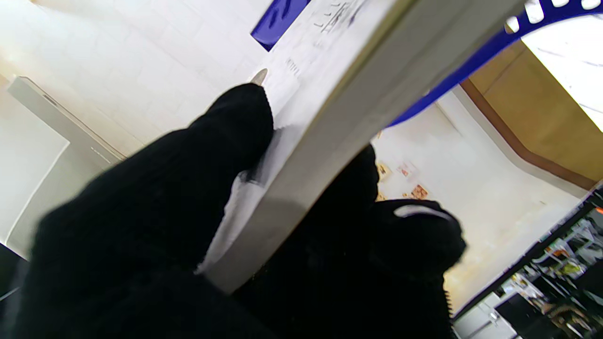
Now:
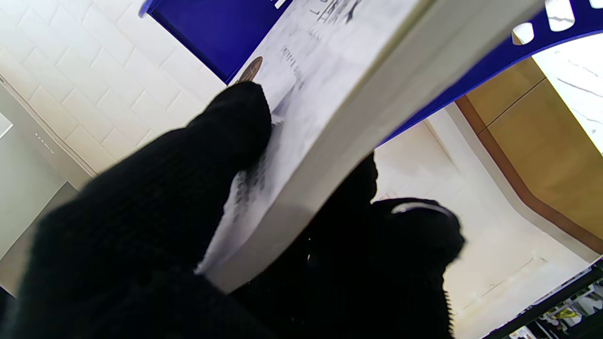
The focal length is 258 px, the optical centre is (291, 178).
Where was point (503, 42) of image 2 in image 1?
[498, 33]
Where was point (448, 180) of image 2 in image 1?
[454, 145]
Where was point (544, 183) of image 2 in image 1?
[536, 138]
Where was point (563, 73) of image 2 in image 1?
[540, 44]
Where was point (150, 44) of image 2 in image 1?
[188, 57]
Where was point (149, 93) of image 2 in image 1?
[191, 100]
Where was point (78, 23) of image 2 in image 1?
[121, 46]
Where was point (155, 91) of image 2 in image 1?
[196, 98]
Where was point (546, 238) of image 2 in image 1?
[543, 184]
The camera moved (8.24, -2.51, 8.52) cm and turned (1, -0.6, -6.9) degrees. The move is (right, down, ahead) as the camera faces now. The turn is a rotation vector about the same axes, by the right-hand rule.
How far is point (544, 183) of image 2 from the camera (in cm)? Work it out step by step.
Match in image 1: (536, 138)
Lens distortion: small
Without the rotation = (536, 138) rotated by (-1, 0.6, 6.9) degrees = (544, 172)
Parallax in y = 172 - 183 = -11 px
Pixels from centre = 172 - 178 = -6 px
Depth = (focal length * move down - pixels from centre * move ahead) / parallax = (258 * (-2.51) - (-6) * 8.52) / (-11) = (-647.58 - (-51.12)) / (-11) = -596.46 / (-11) = 54.2 cm
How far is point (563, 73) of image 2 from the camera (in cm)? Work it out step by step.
Match in image 1: (540, 44)
Lens distortion: too large to triangulate
Depth by eye: about 30.9 cm
